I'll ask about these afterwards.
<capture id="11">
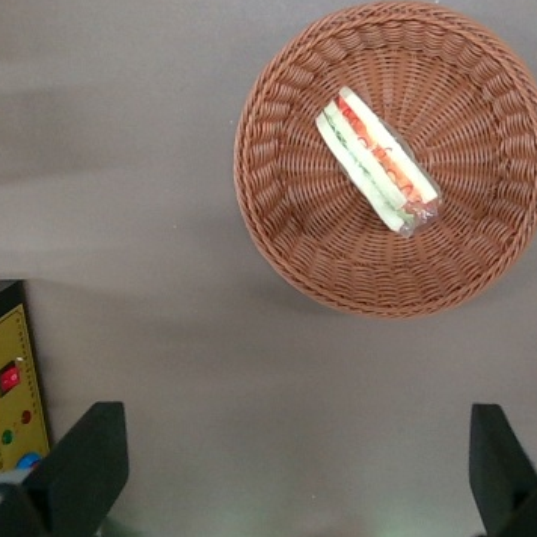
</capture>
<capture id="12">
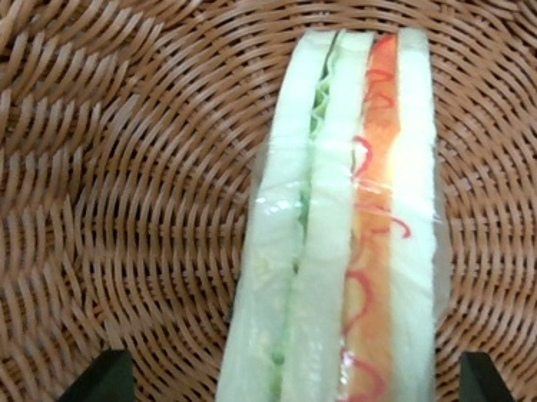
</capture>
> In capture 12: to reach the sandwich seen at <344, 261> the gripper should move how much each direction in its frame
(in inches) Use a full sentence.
To bring the fingertips to the sandwich seen at <344, 261>, the gripper must move 0.5 inches to the right, 1.4 inches up and 0.7 inches back.
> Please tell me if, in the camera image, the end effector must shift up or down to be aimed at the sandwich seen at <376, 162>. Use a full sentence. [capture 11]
To point straight at the sandwich seen at <376, 162>, the robot's hand shifts in its camera picture up.
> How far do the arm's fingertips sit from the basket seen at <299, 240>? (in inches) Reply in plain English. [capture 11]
Straight-line range from the fingertips to the basket seen at <299, 240>: 16.9 inches.
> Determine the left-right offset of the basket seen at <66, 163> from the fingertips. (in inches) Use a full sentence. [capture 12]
Taken left-right from the claw, the basket seen at <66, 163> is located 3.8 inches to the left.
